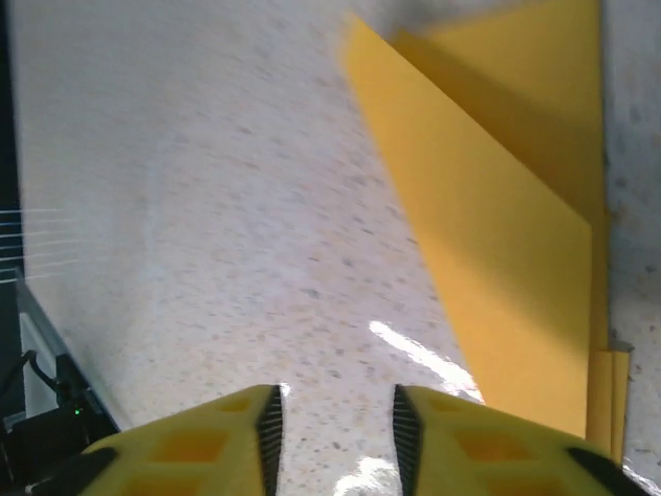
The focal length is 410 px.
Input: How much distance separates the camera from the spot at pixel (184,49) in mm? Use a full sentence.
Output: The distance from the camera to the spot at pixel (184,49) is 241 millimeters.
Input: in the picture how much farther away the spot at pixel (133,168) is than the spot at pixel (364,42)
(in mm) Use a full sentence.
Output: The camera's distance to the spot at pixel (133,168) is greater than its distance to the spot at pixel (364,42) by 150 millimeters.
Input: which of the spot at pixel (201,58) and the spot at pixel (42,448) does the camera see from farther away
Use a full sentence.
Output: When the spot at pixel (201,58) and the spot at pixel (42,448) are compared by camera distance, the farther is the spot at pixel (42,448).
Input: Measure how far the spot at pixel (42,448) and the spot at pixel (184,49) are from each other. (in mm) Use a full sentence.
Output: As the crow flies, the spot at pixel (42,448) to the spot at pixel (184,49) is 390 millimeters.
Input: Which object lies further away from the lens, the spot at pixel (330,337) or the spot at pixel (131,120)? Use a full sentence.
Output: Of the spot at pixel (330,337) and the spot at pixel (131,120), the more remote from the camera is the spot at pixel (131,120).
